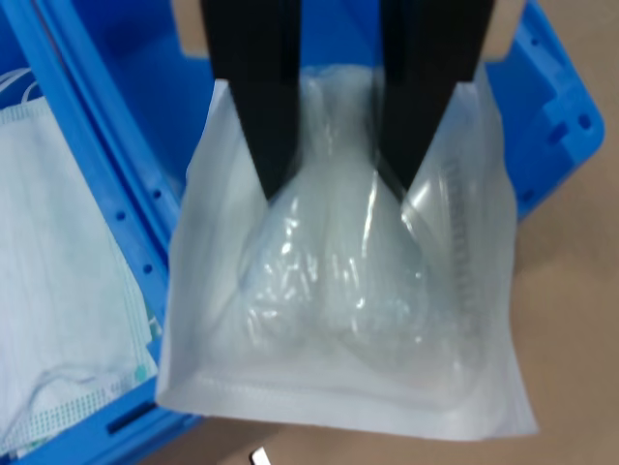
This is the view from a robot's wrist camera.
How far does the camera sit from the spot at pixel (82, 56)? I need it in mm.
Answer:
Close to 216 millimetres.
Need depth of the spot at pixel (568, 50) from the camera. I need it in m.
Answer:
About 0.355 metres.
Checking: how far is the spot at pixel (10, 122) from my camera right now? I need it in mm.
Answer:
The depth is 340 millimetres.
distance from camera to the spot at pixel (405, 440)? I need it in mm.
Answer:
Approximately 268 millimetres.
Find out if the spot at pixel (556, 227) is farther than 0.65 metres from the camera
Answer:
No
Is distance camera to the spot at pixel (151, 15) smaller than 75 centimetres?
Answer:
Yes
